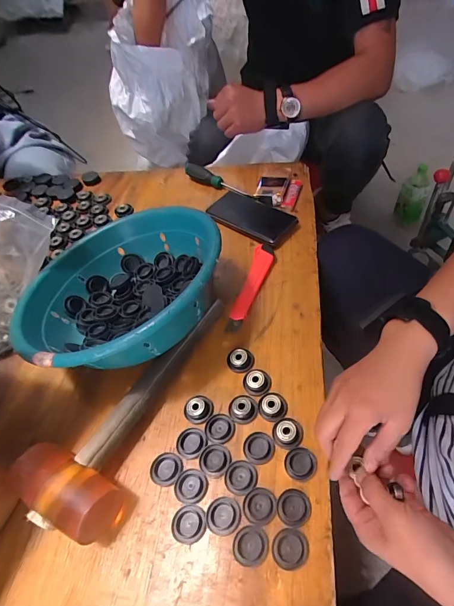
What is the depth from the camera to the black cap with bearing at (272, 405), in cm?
41.0
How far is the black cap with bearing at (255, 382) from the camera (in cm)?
42.9
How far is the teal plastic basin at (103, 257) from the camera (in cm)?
45.4
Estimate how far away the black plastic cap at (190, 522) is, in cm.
35.2
